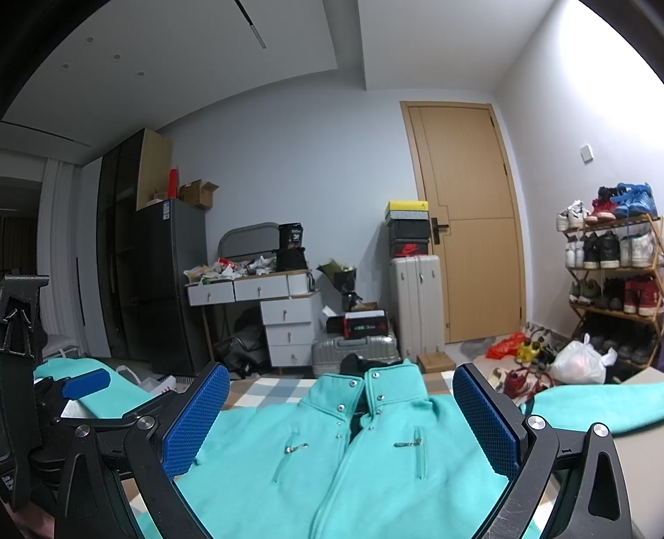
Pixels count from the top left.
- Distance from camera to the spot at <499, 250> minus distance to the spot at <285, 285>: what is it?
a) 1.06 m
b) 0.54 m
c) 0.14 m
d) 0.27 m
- d
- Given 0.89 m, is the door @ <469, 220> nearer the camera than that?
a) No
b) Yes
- a
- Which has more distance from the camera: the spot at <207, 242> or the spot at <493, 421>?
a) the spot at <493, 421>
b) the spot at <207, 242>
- b
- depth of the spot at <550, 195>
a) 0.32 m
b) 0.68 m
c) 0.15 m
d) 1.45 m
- d
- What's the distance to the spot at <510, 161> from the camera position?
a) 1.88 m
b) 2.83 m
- a
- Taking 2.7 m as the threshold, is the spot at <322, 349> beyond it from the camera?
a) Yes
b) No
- b
